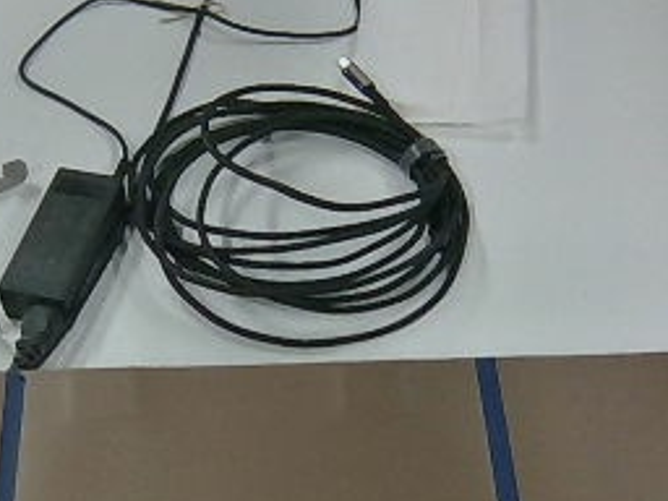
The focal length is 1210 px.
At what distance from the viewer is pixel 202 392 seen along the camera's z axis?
59.3cm

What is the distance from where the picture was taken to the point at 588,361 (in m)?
0.612

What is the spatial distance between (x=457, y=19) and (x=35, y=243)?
35.6 cm

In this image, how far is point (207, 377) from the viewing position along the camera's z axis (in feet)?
1.965

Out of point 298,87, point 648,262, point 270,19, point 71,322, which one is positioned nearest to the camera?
point 71,322

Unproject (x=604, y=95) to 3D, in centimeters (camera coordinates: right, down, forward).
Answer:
(17.9, -10.2, 85.0)

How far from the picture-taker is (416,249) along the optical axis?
0.748m

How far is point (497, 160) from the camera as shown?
806 millimetres

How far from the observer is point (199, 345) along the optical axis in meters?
0.700

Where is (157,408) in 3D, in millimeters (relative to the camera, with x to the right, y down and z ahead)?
(-86, 77, 586)

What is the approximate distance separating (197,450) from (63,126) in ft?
1.085

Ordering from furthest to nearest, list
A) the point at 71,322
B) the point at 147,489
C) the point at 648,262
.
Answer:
the point at 648,262 > the point at 71,322 > the point at 147,489

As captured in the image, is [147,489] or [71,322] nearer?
[147,489]

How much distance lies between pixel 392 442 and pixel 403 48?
376 mm

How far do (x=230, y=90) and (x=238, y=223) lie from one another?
0.128 m

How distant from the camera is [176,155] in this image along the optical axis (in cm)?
79.2

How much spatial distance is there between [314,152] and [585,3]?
244mm

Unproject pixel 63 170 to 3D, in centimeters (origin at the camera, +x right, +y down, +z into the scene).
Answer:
(-16.8, -5.0, 75.5)

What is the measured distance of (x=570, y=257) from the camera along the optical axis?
2.474 ft

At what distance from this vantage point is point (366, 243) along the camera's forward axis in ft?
2.470

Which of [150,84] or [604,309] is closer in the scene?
[604,309]

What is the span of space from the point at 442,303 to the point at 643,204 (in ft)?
0.499
